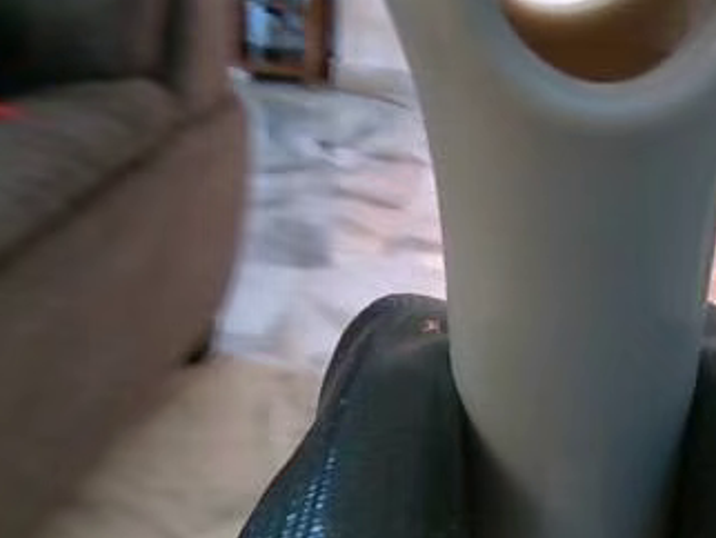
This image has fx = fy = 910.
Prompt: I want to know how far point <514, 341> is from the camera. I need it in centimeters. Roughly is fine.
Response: 7

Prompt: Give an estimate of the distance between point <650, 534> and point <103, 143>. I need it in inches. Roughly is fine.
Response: 39

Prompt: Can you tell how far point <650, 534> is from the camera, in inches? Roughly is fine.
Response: 3

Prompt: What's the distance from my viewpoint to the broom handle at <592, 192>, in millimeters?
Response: 58

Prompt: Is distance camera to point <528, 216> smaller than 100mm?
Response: yes

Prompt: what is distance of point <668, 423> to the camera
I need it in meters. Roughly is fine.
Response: 0.07

